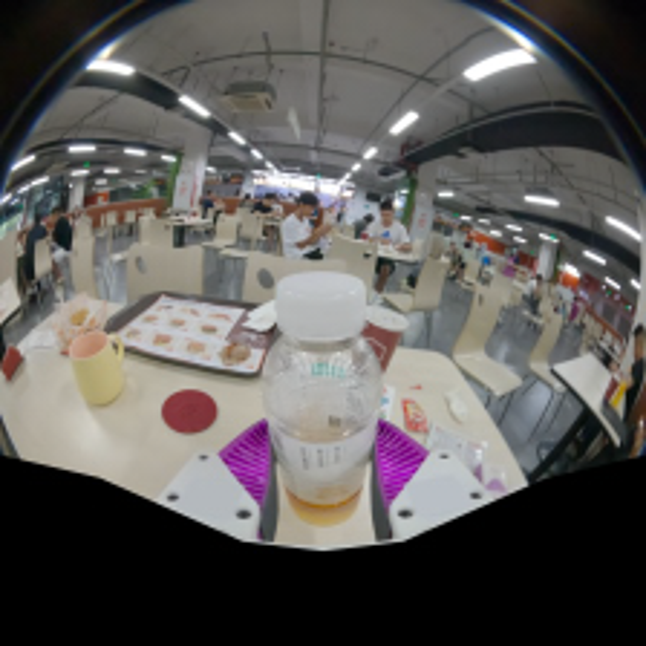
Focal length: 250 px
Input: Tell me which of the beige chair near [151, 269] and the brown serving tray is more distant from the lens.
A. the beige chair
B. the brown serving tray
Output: A. the beige chair
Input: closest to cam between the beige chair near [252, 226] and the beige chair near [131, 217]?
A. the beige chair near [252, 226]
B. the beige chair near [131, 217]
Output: A. the beige chair near [252, 226]
